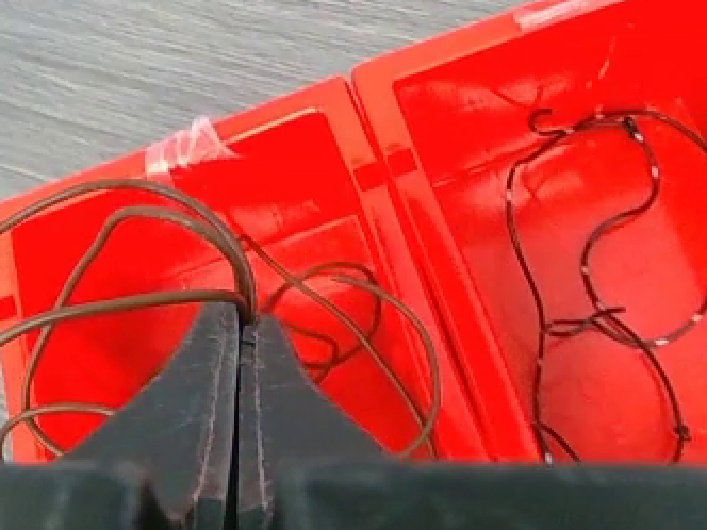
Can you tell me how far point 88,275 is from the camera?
0.846 feet

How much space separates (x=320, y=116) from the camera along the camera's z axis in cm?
23.9

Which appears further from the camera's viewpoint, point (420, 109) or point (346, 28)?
point (346, 28)

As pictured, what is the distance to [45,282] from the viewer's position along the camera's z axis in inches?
9.52

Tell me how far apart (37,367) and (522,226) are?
0.168 metres

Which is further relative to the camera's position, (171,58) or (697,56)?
(171,58)

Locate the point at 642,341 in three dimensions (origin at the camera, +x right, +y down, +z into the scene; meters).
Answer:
(0.091, 0.024, 0.277)

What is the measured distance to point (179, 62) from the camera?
1.128 ft

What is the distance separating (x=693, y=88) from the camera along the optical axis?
28.7 centimetres

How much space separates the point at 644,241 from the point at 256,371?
211mm

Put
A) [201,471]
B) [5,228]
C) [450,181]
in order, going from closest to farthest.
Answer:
1. [201,471]
2. [5,228]
3. [450,181]

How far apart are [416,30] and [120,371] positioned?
0.174 metres

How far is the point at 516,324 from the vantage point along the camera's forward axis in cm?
28.7

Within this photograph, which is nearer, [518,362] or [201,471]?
[201,471]

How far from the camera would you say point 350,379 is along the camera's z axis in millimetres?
285

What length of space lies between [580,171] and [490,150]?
0.033 meters

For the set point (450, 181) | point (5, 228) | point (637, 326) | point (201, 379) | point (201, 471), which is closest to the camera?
point (201, 471)

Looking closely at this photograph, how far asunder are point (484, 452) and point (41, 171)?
0.225 m

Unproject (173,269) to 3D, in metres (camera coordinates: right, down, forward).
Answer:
(-0.064, 0.001, 0.291)

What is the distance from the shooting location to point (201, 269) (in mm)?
296

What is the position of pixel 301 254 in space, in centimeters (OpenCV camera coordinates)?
(-1.9, -0.4, 29.6)

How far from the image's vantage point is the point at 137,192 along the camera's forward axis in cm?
24.4

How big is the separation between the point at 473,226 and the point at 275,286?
7.3 cm
